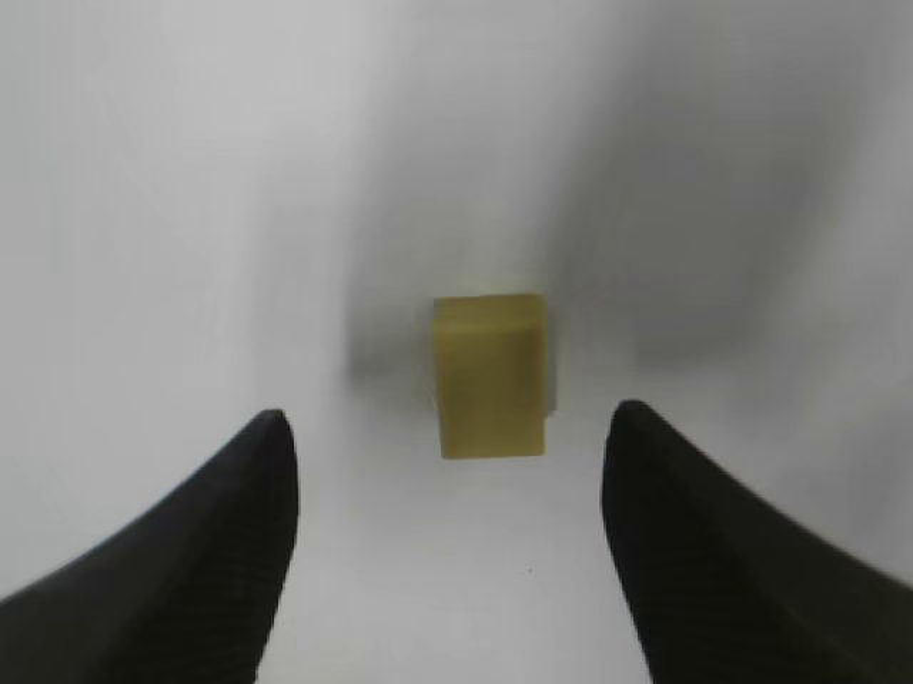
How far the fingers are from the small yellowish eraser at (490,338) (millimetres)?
23
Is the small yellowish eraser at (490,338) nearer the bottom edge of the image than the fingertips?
no
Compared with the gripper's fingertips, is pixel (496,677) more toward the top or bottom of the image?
bottom
